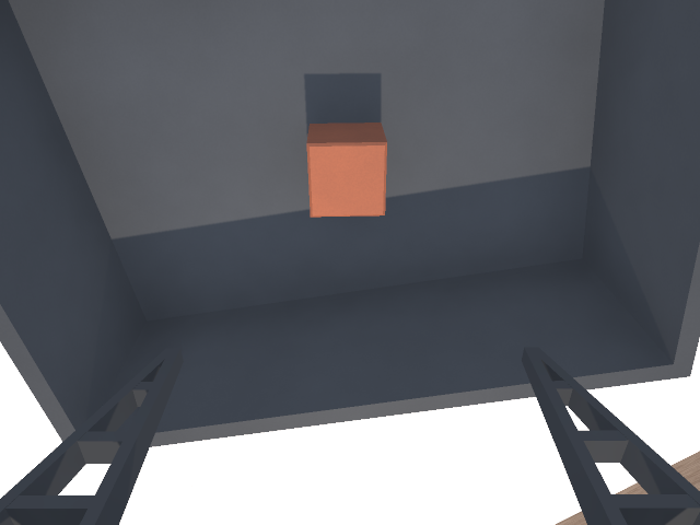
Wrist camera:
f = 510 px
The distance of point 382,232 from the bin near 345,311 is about 4.5 centimetres.
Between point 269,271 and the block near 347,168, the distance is 8.7 centimetres.
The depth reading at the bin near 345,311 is 26.8 centimetres.
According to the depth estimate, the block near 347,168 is 21.4 centimetres from the camera.
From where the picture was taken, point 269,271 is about 27.5 centimetres away.
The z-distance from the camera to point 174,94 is 22.9 centimetres.
